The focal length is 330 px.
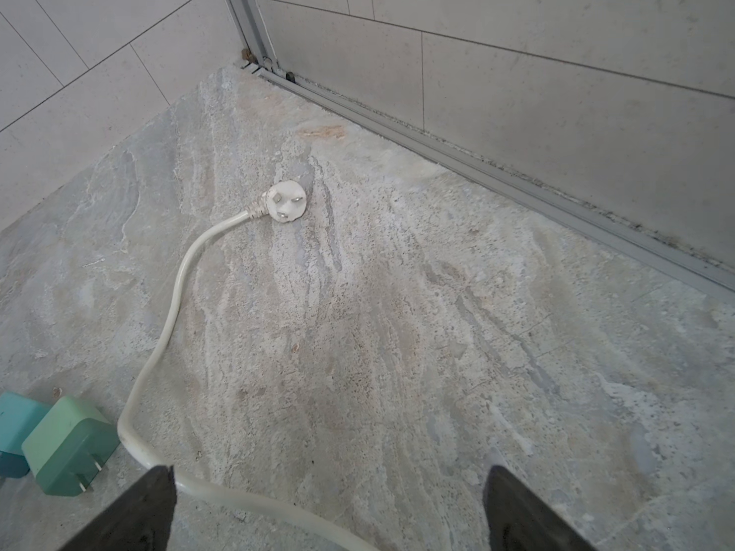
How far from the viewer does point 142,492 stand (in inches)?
2.85

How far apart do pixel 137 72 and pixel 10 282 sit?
30.0 cm

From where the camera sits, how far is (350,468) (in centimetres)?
17.4

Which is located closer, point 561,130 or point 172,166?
point 561,130

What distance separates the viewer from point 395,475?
0.559 feet

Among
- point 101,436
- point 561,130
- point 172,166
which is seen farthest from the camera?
point 172,166

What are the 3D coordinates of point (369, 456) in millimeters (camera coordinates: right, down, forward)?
(0, 91, 176)

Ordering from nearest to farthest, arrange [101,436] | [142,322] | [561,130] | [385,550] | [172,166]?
[385,550]
[101,436]
[142,322]
[561,130]
[172,166]

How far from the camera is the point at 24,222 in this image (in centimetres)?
37.3

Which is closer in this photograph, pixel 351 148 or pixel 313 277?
pixel 313 277

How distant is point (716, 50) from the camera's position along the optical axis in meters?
0.200

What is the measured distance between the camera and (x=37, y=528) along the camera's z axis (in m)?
0.178

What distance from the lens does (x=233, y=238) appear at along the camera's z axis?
28.5cm

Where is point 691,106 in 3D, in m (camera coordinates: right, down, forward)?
(0.174, -0.086, 0.219)

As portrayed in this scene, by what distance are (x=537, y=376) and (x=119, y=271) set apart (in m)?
0.345

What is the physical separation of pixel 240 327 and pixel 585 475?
8.27 inches

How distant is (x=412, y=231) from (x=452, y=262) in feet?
0.123

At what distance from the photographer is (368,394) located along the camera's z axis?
194mm

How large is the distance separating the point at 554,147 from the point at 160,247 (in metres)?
0.346

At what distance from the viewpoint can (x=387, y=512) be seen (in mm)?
162

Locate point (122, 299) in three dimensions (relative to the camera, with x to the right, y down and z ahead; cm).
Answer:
(-22.0, 2.0, 27.0)

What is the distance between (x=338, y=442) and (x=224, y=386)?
0.087 metres

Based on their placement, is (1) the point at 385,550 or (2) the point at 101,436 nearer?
(1) the point at 385,550
